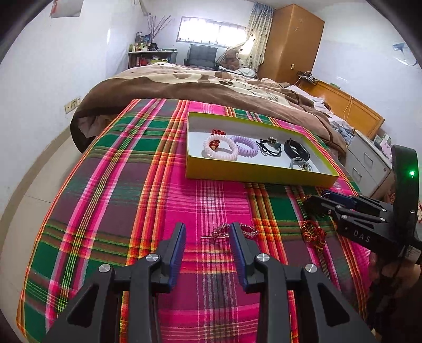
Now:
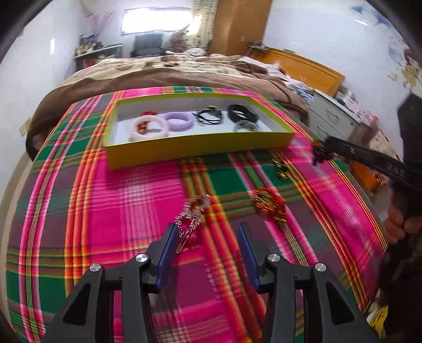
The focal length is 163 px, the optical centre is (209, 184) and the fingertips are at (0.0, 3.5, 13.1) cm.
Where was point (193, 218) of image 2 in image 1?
[257, 235]
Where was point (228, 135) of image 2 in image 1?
[287, 170]
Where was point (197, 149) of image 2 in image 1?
[262, 177]
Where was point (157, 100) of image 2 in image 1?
[227, 121]
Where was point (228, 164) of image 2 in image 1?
[284, 195]
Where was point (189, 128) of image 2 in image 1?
[254, 155]
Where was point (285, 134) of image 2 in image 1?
[330, 176]
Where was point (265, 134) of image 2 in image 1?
[315, 174]
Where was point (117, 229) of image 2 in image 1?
[191, 232]
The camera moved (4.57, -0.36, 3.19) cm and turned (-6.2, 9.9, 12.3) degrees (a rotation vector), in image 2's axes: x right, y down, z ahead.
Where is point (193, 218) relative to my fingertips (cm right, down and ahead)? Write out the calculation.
Same point in image 1: (257, 235)
Lens distortion: too large to triangulate
Depth ≈ 14.2 cm
Right of the camera = (x - centre x) · depth / focal length = (193 - 209) · 14.2 / 163 = -1.4 cm
Down from the camera = (y - centre y) · depth / focal length = (218 - 184) · 14.2 / 163 = 3.0 cm
From the fingertips = (right, down, depth) - fingertips = (-1.4, 3.0, 14.2) - (0.0, 3.5, 13.1) = (-1.4, -0.5, 1.1) cm
Between the fingers? maybe
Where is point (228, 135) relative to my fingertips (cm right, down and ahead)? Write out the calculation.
Same point in image 1: (287, 170)
Lens distortion: too large to triangulate
Depth ≈ 18.9 cm
Right of the camera ≈ 2.4 cm
Down from the camera ≈ -6.0 cm
From the fingertips = (right, down, depth) - fingertips = (2.4, -6.0, 18.9) - (0.0, 3.5, 13.1) = (2.4, -9.5, 5.8) cm
Between the fingers? no
